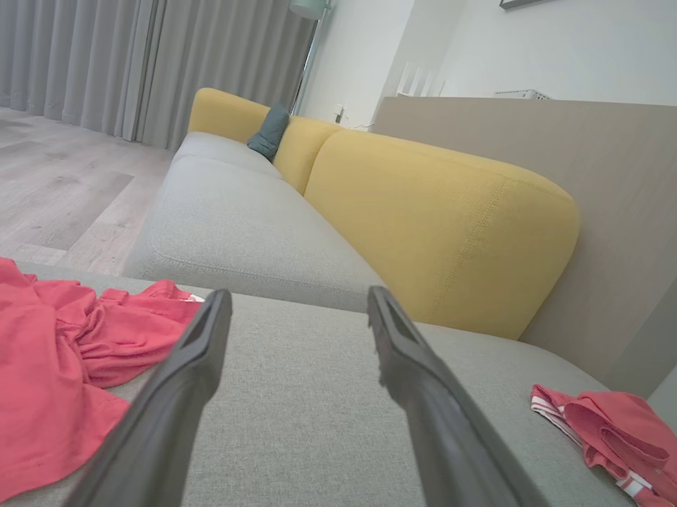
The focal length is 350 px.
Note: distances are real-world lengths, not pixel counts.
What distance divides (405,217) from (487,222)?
22.3 cm

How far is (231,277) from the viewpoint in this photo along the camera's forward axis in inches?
24.15

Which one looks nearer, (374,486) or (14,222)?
(374,486)

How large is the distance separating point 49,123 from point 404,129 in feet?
9.863

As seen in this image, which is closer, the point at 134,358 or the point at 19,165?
the point at 134,358

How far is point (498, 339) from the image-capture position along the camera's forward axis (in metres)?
0.701

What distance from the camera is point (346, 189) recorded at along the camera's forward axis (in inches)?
49.52

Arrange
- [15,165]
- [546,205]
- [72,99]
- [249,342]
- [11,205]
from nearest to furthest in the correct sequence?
[249,342]
[546,205]
[11,205]
[15,165]
[72,99]

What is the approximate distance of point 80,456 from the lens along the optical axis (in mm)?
185

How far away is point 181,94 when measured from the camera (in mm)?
3201

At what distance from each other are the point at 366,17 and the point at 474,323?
2.269m

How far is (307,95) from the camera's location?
3.246 m

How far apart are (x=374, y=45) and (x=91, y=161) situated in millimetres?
1907

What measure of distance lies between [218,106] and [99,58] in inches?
53.96

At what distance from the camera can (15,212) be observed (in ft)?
3.752

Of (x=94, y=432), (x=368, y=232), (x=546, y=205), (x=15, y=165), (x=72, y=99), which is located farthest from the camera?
(x=72, y=99)

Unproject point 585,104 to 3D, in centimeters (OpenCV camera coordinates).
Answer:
(59.9, -36.3, 90.4)

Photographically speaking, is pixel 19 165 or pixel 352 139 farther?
pixel 19 165

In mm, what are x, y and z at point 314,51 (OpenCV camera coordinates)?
(-227, -1913, 3315)

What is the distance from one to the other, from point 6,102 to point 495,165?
395.4cm

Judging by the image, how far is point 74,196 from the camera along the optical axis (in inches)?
57.84

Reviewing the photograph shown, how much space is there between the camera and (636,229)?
0.749 m

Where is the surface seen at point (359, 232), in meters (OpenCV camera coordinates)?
(0.063, -0.066, 1.100)
